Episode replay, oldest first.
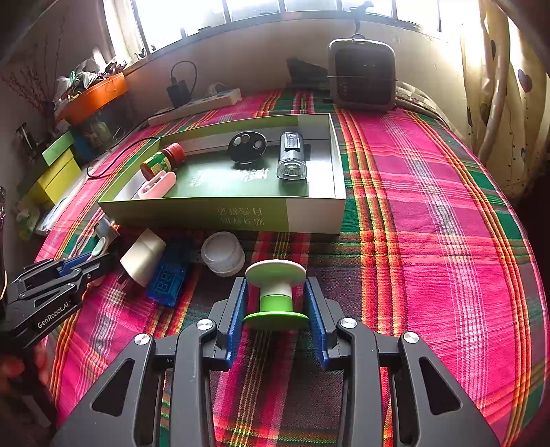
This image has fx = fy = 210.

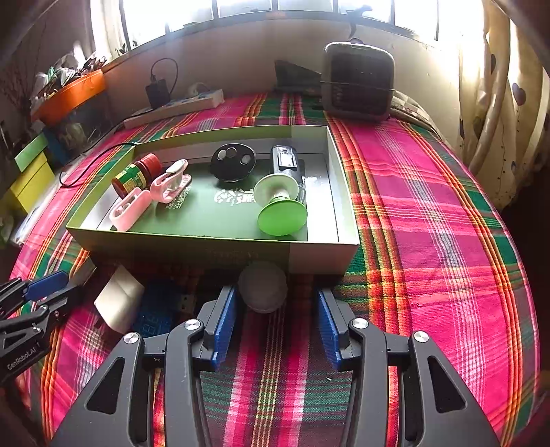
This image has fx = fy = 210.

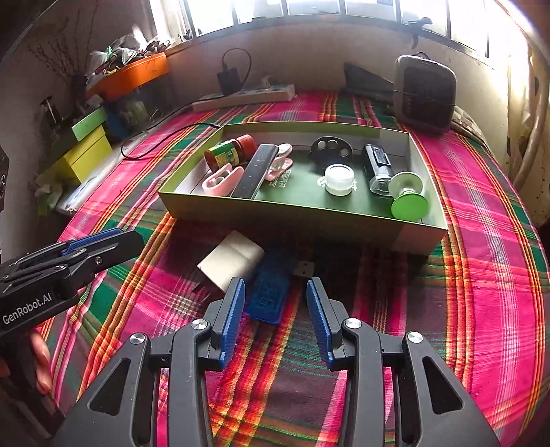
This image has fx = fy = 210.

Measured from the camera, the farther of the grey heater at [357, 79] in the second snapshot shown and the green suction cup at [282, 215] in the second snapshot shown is the grey heater.
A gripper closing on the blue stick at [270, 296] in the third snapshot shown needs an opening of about 1 inch.
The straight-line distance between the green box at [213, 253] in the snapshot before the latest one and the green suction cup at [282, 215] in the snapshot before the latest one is 2 inches.
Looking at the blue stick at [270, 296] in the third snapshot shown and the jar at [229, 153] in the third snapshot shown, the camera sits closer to the blue stick.
